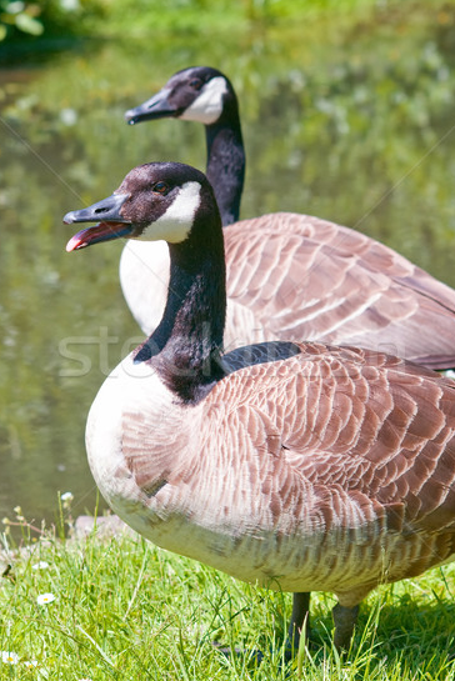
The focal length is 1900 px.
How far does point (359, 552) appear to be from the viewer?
611 centimetres

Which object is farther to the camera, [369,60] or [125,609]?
[369,60]

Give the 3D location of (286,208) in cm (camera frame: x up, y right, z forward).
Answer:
(123, 55, 1757)

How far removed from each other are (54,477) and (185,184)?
3.83 meters

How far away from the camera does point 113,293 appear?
14.6 metres

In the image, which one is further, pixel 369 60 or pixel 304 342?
pixel 369 60

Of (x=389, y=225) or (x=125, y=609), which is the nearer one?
(x=125, y=609)

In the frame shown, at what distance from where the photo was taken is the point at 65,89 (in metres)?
25.9

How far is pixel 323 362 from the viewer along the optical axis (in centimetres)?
660

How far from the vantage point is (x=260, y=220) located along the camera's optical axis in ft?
35.4

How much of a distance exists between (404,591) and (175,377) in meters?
1.70

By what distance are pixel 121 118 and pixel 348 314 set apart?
14.5m

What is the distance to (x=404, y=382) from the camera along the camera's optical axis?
6.56m

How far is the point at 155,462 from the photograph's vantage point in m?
6.19

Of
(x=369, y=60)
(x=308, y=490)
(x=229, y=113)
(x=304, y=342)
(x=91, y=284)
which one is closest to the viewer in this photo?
(x=308, y=490)

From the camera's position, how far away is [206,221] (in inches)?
259

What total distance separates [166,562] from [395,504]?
6.07 feet

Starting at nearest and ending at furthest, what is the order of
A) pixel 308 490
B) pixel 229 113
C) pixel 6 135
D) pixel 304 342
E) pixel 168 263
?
pixel 308 490 < pixel 304 342 < pixel 168 263 < pixel 229 113 < pixel 6 135

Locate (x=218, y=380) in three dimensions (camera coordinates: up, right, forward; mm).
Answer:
(-142, -33, 6742)

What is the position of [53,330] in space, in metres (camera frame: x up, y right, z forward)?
(0.07, -1.22, 13.32)

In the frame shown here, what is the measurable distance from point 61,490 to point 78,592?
285 cm

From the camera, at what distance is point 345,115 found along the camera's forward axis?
2378 centimetres

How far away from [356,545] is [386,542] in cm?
12
